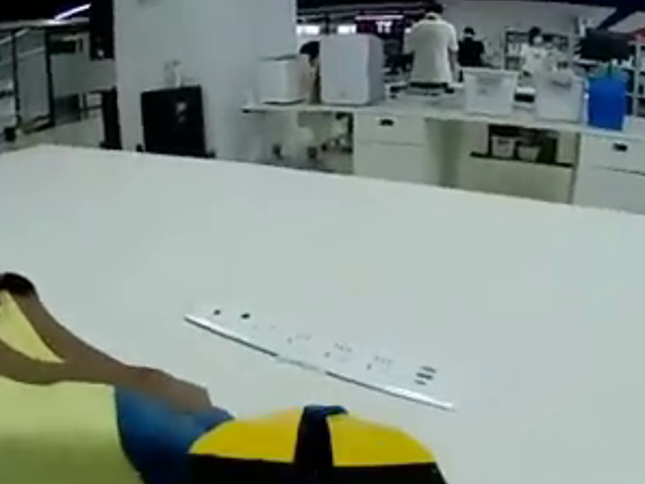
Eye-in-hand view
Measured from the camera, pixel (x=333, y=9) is 5542 millimetres away.
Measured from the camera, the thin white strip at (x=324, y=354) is 416 millimetres away.
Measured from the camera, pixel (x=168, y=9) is 2730 millimetres away.
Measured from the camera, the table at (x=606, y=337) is 402 millimetres away.
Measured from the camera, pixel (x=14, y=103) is 4894 millimetres away.
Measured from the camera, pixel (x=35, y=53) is 4804 millimetres away.
